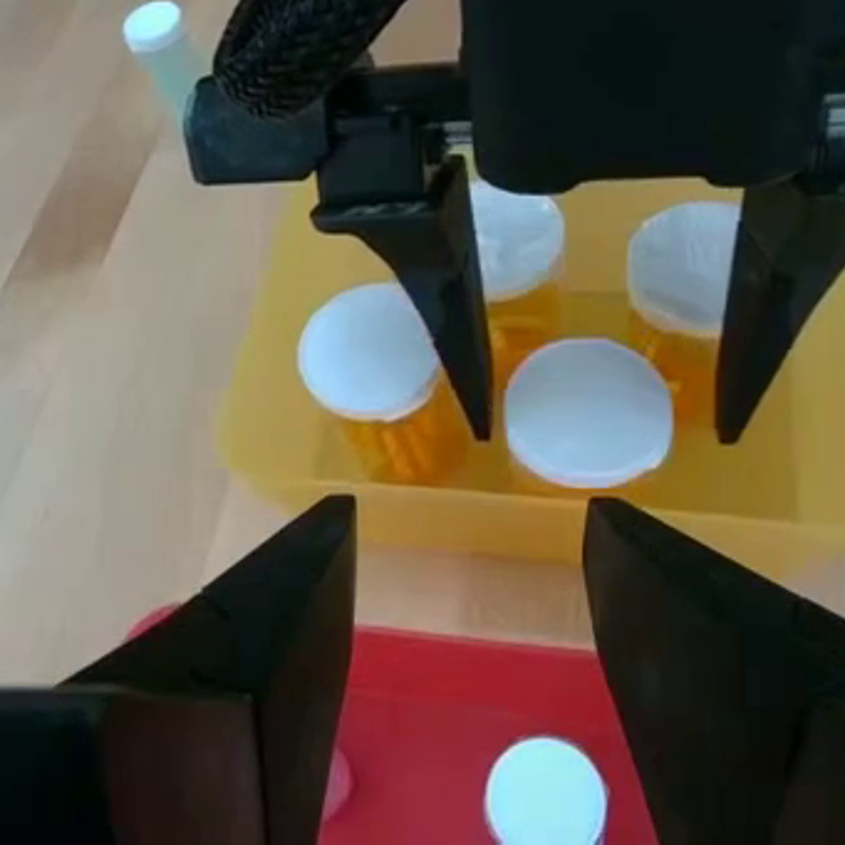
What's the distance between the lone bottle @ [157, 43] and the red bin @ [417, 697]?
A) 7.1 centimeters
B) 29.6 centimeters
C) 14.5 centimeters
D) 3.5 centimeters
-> B
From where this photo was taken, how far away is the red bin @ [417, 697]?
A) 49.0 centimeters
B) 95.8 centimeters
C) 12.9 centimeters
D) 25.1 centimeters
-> D
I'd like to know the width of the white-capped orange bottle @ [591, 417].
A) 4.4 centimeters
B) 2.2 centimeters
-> A
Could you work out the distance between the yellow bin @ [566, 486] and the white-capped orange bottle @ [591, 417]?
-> 2.0 centimeters
